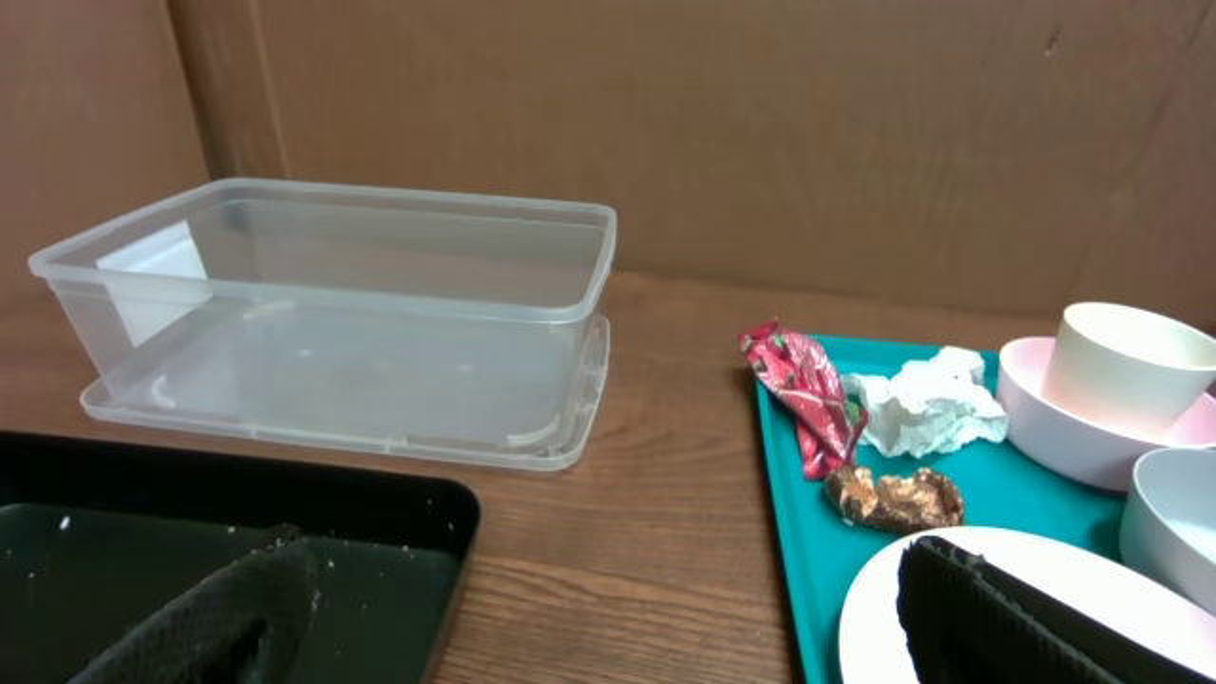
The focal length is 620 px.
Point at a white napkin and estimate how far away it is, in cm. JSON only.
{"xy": [931, 405], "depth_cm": 36.4}
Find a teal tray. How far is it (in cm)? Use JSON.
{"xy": [1019, 496], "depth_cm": 35.5}
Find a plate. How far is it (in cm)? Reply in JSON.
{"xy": [1074, 576], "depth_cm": 28.1}
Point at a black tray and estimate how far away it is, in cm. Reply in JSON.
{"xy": [128, 519], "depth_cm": 31.0}
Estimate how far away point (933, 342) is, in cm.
52.3
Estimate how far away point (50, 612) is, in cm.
26.4
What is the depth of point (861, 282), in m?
0.590
